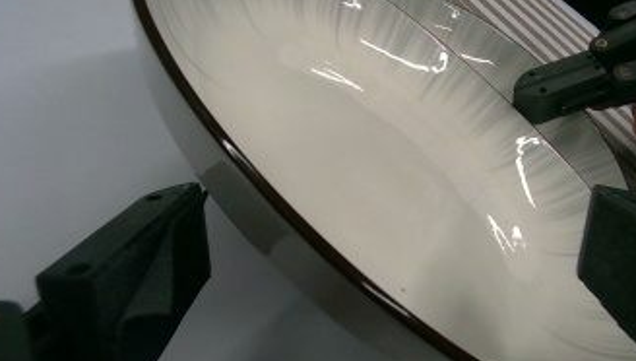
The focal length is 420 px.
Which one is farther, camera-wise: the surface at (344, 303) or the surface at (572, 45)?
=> the surface at (572, 45)
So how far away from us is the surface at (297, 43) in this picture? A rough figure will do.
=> 0.18 meters
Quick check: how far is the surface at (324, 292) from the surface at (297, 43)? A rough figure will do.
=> 0.13 meters
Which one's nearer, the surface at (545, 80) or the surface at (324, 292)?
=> the surface at (324, 292)
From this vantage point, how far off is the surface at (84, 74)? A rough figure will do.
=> 0.17 meters
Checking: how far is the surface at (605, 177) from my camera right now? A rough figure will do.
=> 0.19 meters
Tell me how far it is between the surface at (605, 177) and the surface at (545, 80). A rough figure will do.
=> 0.06 meters
